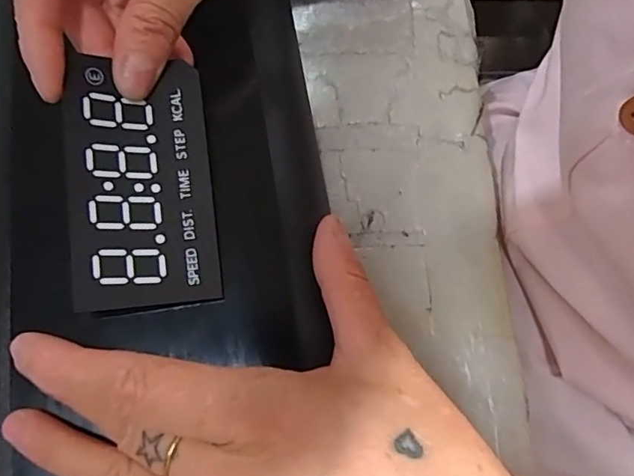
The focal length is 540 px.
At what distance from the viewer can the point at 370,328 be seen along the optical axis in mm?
178

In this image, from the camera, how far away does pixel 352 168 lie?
261 mm

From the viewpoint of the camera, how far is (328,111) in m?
0.269

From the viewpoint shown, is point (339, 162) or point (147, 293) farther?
point (339, 162)

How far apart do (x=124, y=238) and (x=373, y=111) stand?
0.140 meters

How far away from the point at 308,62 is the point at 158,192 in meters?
0.124

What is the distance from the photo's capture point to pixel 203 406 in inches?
5.62

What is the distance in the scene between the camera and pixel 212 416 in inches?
5.58

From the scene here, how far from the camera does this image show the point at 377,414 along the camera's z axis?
152mm

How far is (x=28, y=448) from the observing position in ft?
0.541

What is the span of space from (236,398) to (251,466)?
0.017 metres

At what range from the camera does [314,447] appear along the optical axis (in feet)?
0.456

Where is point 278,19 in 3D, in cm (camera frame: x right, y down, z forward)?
(-1.8, -10.1, 25.0)

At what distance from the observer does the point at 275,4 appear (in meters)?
0.252

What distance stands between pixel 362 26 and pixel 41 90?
174 millimetres

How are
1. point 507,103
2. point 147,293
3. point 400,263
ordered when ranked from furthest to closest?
point 507,103, point 400,263, point 147,293

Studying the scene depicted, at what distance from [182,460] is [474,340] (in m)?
0.144

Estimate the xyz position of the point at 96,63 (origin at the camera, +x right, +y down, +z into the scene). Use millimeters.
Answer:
(-80, -64, 195)

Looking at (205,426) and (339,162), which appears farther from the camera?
(339,162)

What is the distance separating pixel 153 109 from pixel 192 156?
0.92 inches

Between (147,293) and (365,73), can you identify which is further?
(365,73)

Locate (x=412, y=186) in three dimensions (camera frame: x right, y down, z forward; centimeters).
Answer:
(4.6, -2.5, 26.2)

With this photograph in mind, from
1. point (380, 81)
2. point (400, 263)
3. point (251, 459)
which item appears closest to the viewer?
point (251, 459)
